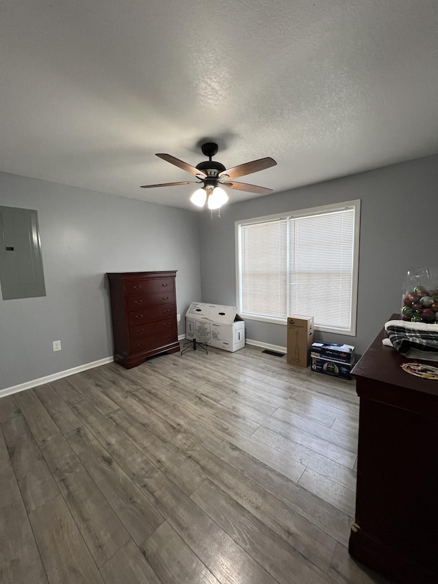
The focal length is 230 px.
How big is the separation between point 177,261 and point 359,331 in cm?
302

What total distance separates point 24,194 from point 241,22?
2750mm

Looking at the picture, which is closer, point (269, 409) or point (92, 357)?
point (269, 409)

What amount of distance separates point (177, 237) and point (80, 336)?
2.21 metres

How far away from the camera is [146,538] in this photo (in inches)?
46.1

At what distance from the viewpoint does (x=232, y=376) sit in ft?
9.30

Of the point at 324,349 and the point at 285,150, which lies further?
the point at 324,349

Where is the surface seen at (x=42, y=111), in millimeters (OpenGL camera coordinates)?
(-1154, 1179, -1506)

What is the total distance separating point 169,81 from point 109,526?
2455 millimetres

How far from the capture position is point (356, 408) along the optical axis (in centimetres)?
216

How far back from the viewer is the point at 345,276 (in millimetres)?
2904

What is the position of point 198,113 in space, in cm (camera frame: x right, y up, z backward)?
(-14, 121, -157)

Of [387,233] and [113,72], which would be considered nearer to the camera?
[113,72]

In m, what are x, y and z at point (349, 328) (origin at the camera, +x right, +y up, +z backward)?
(1.65, -0.46, -2.92)

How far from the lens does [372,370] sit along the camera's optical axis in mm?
953

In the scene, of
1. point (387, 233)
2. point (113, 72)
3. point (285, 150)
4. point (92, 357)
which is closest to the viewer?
point (113, 72)

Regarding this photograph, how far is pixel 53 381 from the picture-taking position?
2.80m

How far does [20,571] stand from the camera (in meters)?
1.05

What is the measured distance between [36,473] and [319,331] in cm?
315

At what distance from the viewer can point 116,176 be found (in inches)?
103

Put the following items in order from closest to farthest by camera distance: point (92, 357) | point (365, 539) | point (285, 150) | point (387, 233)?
point (365, 539)
point (285, 150)
point (387, 233)
point (92, 357)

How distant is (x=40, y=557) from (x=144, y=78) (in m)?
2.50

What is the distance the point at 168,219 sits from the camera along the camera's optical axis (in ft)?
13.1
